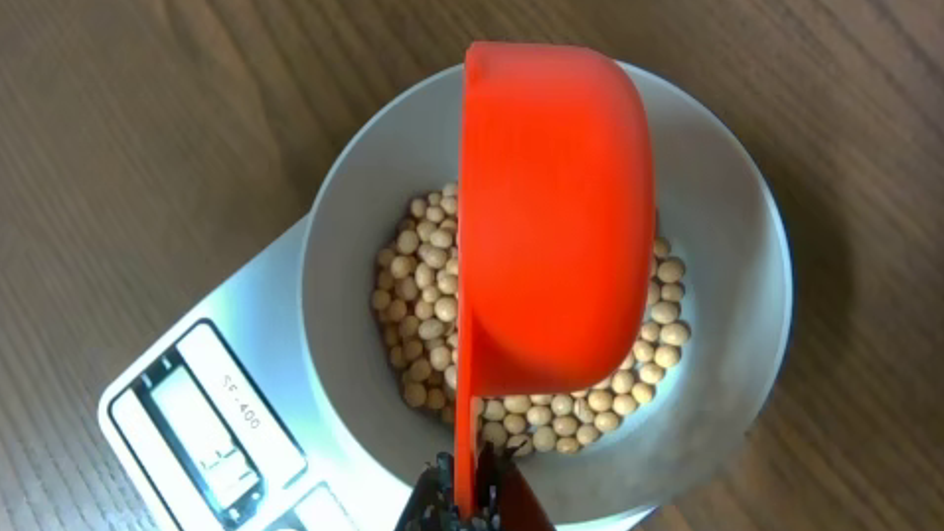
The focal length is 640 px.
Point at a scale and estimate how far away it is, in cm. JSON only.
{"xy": [275, 502], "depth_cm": 22.1}
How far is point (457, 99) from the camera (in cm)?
17.4
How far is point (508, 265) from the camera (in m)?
0.094
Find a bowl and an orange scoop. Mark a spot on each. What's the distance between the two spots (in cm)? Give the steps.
Bowl: at (652, 458), depth ≈ 16.5 cm
Orange scoop: at (557, 176), depth ≈ 9.5 cm
Difference across the image ≈ 7.1 cm
Depth difference = 16.5 - 9.5 = 7.0 cm
Straight-line distance = sqrt(difference across the image^2 + depth difference^2) = sqrt(7.1^2 + 7.0^2) = 10.0 cm
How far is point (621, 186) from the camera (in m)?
0.096
